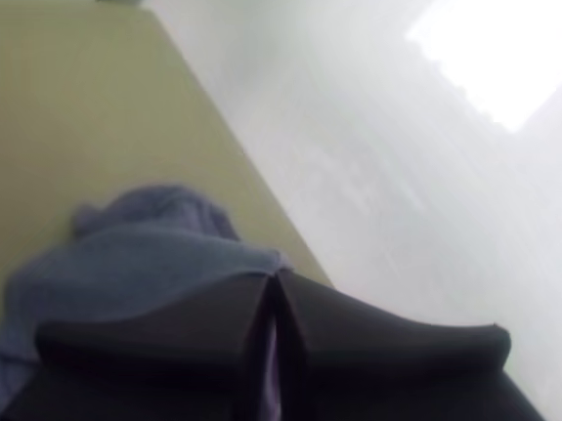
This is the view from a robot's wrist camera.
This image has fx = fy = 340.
How far does the camera sit from the point at <539, 263>? Its depth is about 33.8 centimetres.
How far does the camera sit from the point at <450, 34>? Its depth is about 36.9 centimetres.
How far does the camera sit from the point at <402, 161>? Its depth is about 44.6 centimetres.
How far does the camera sit from the point at <170, 136>? Its depth is about 39.3 centimetres.
How far does the camera sit from the point at <464, 246>? Its depth is about 40.4 centimetres.
